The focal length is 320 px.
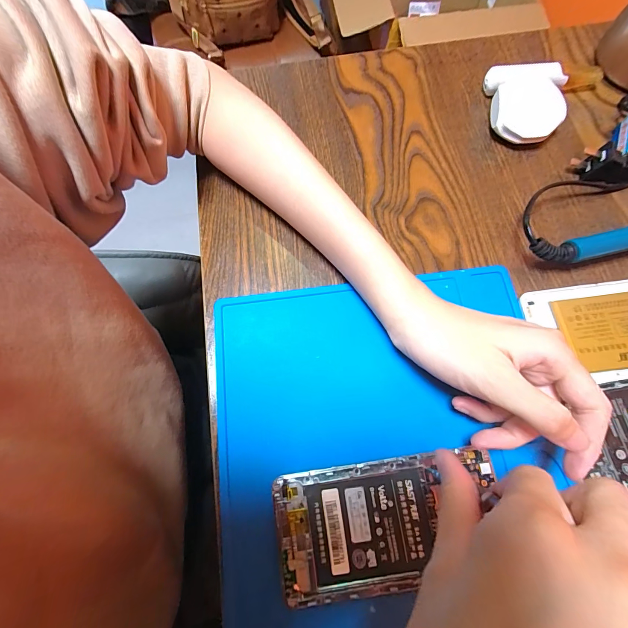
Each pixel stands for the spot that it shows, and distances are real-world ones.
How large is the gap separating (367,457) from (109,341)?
215 millimetres

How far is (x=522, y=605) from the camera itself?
0.264 ft

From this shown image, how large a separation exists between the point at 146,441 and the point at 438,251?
31.8 cm

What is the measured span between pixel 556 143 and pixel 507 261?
0.445ft

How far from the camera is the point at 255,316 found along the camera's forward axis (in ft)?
0.804

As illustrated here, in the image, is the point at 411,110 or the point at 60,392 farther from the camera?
the point at 411,110

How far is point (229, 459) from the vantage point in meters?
0.215

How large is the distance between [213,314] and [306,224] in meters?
0.098

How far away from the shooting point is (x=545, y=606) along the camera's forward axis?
0.255 feet

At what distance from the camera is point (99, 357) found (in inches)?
9.95

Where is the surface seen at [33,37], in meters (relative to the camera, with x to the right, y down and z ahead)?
(-0.138, -0.135, 0.159)

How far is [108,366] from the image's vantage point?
0.870 feet

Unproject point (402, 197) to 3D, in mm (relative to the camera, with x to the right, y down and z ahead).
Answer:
(76, -101, 276)

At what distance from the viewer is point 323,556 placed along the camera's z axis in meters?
0.191

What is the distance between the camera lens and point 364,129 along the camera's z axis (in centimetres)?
29.9

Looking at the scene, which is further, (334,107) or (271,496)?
(334,107)

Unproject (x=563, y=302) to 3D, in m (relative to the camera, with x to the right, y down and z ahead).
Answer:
(0.187, -0.009, 0.238)

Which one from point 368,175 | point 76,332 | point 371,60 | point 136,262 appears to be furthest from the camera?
point 136,262

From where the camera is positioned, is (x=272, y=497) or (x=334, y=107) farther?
(x=334, y=107)

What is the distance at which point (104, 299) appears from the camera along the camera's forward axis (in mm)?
233

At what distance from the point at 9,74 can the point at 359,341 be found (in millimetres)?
238

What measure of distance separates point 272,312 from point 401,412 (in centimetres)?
11.9

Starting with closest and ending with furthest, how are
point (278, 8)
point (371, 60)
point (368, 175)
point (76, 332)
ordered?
point (76, 332)
point (368, 175)
point (371, 60)
point (278, 8)
